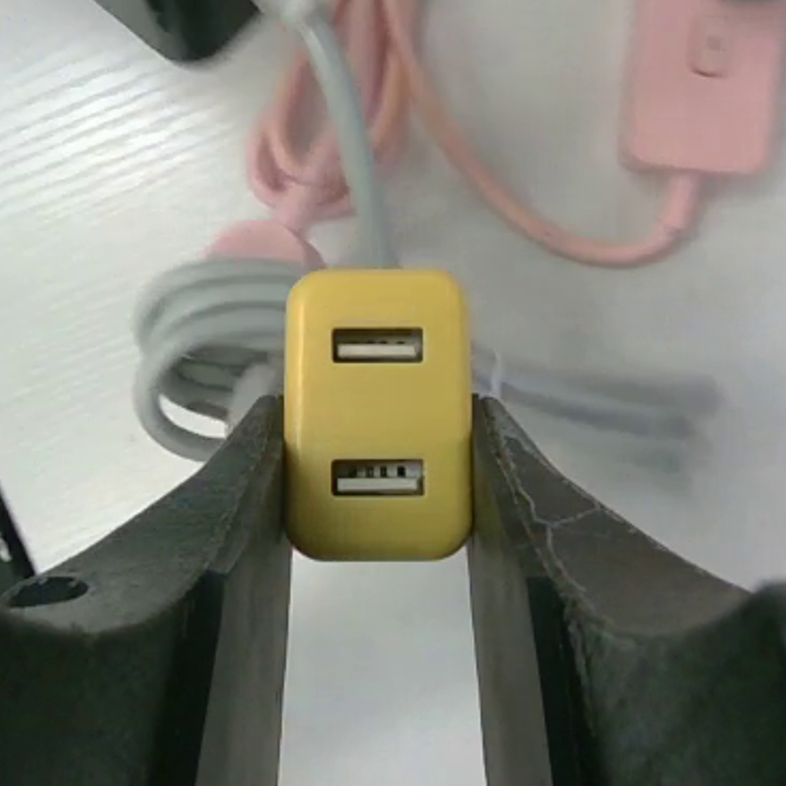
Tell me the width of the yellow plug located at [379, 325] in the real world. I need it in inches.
1.0 inches
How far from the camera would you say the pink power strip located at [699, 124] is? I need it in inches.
11.1 inches
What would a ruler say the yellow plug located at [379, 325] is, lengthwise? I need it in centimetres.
3.9 centimetres
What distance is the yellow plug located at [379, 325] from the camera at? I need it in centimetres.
12.6 centimetres
